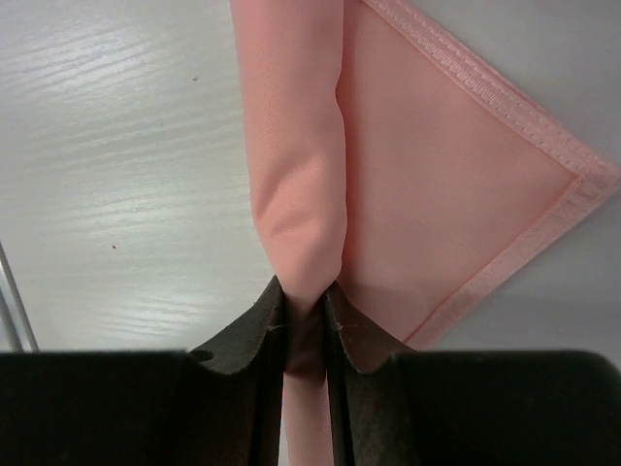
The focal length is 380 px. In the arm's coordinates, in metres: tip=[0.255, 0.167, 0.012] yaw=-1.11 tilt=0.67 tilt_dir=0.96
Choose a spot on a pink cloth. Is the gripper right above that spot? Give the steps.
Pink cloth: at (410, 179)
Going straight down, the gripper lands at: (303, 286)
Gap right in the image ≈ 0.037 m
Gap up in the image ≈ 0.043 m
Image right, in the arm's axes = (cos(yaw), sin(yaw)) = (cos(-1.11), sin(-1.11)) = (0.445, -0.896)
Image up, in the arm's axes = (-sin(yaw), cos(yaw)) = (0.896, 0.445)
Move = gap right * image right + gap up * image up = 0.037 * (0.445, -0.896) + 0.043 * (0.896, 0.445) = (0.055, -0.014) m
Target = tip + move = (0.255, 0.167) + (0.055, -0.014) = (0.310, 0.153) m
Distance to move = sqrt(0.055^2 + (-0.014)^2) = 0.057 m
Lined up (within 0.02 m)? 0.057 >= 0.02, so no
